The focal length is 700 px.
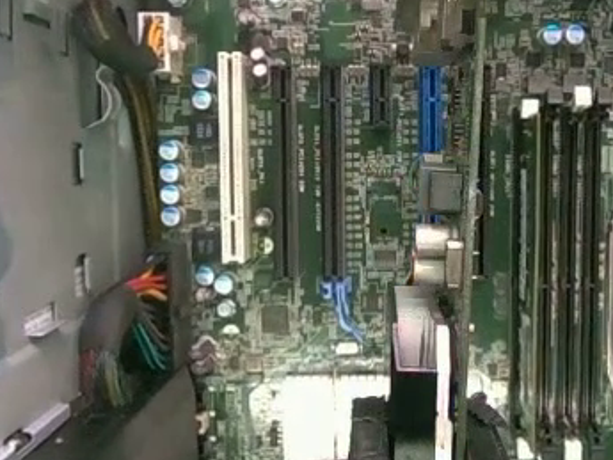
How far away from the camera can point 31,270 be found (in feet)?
0.710

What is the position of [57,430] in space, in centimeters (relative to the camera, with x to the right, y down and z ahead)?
(-7.4, 6.0, 22.2)

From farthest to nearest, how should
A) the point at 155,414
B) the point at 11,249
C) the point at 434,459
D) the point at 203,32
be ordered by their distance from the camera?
the point at 203,32, the point at 155,414, the point at 11,249, the point at 434,459

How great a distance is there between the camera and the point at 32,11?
0.705ft

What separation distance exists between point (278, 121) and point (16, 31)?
0.113 m

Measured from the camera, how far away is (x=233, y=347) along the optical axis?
1.013 ft

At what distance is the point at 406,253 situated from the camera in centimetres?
29.7

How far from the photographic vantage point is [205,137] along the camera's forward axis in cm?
29.8

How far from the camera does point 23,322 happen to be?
21.3cm

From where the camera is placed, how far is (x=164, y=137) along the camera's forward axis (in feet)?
0.982

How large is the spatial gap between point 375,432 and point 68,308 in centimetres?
14.1

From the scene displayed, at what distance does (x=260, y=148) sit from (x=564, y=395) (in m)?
0.168

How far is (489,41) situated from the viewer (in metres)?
0.283

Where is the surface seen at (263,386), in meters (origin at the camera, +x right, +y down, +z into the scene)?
(-0.018, 0.067, 0.309)

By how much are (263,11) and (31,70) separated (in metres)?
0.109

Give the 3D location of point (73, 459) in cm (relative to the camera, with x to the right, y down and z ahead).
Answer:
(-6.3, 6.3, 20.3)

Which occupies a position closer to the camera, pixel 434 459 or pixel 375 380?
pixel 434 459

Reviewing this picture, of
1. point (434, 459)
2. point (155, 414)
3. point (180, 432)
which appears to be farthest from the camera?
point (180, 432)

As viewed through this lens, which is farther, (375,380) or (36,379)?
(375,380)

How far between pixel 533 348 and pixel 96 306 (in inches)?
6.37

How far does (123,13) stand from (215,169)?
7.1 centimetres

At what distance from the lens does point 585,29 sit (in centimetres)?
27.7

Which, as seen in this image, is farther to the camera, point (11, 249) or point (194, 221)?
point (194, 221)
